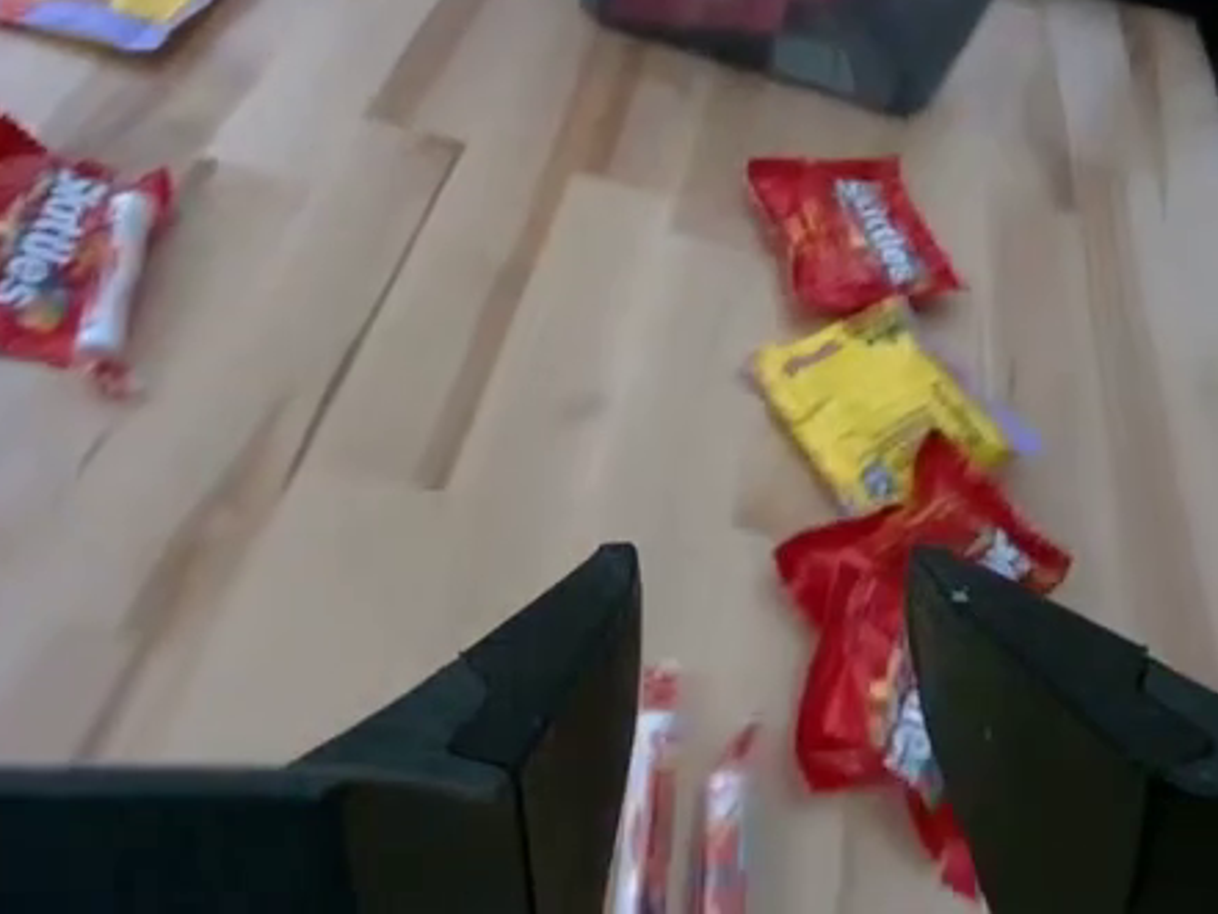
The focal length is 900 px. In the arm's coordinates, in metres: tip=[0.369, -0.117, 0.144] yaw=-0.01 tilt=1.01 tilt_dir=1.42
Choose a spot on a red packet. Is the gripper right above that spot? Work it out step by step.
Red packet: at (9, 280)
Spot straight below the gripper: (606, 845)
Offset right in the picture ≈ -0.197 m
Offset up in the picture ≈ 0.149 m
Picture right, in the arm's axes = (cos(yaw), sin(yaw)) = (cos(-0.01), sin(-0.01)) = (1.000, -0.010)
Picture up, in the arm's axes = (-sin(yaw), cos(yaw)) = (0.010, 1.000)
Move = offset right × picture right + offset up × picture up = -0.197 × (1.000, -0.010) + 0.149 × (0.010, 1.000) = (-0.196, 0.151) m
Target = tip + move = (0.369, -0.117) + (-0.196, 0.151) = (0.173, 0.034) m
Distance to move = √((-0.196)² + 0.151²) = 0.247 m
Lined up (within 0.02 m)? 0.247 ≥ 0.02, so no
